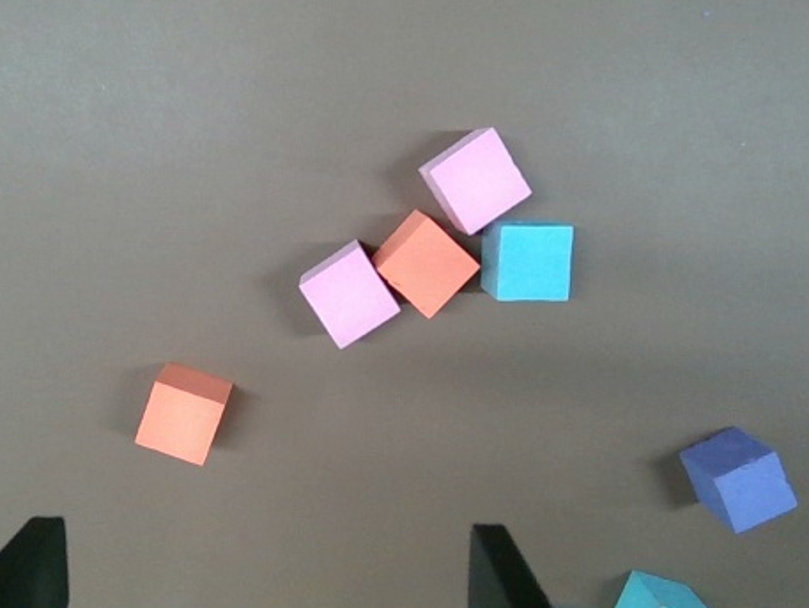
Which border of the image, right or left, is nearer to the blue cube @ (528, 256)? Right
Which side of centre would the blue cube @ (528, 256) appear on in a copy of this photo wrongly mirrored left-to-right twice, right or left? Right
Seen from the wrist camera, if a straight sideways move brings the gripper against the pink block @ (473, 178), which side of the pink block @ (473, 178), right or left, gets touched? Left
